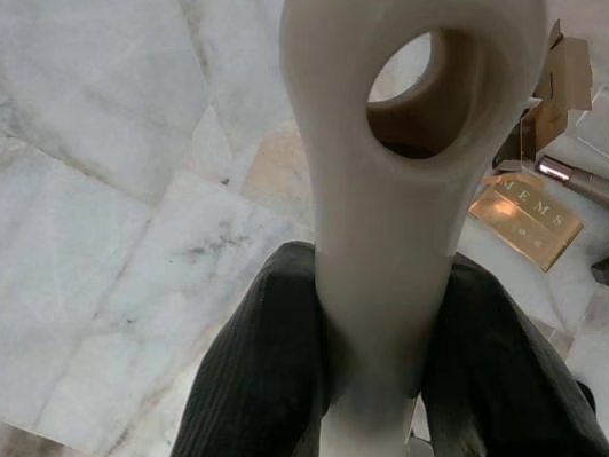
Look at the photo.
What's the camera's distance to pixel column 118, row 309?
About 70 centimeters

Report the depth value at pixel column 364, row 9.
About 5 centimeters

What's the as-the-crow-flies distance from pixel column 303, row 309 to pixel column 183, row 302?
About 66 centimeters

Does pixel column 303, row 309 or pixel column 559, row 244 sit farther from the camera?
Pixel column 559, row 244

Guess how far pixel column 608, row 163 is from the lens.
About 68 centimeters

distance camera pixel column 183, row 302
About 69 centimeters

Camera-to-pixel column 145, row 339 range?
About 69 centimeters

